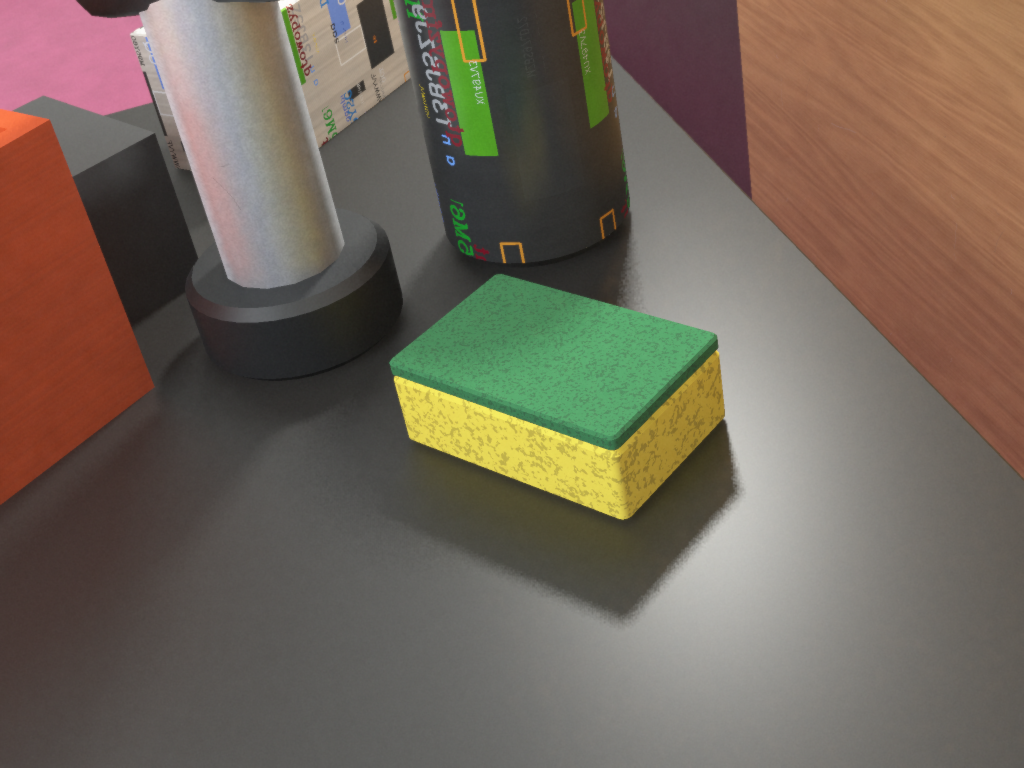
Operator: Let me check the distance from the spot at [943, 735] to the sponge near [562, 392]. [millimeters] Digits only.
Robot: 160
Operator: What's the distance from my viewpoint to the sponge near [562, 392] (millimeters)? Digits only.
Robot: 466
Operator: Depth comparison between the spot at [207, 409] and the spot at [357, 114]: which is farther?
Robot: spot at [357, 114]
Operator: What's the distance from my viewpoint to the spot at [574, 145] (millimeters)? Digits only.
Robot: 569
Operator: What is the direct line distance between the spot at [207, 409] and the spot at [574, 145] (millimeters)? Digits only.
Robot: 179
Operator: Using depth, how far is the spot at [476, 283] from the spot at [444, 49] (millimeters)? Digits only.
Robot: 102
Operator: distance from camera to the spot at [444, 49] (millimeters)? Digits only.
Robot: 545
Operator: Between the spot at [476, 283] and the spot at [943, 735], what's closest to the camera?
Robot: spot at [943, 735]
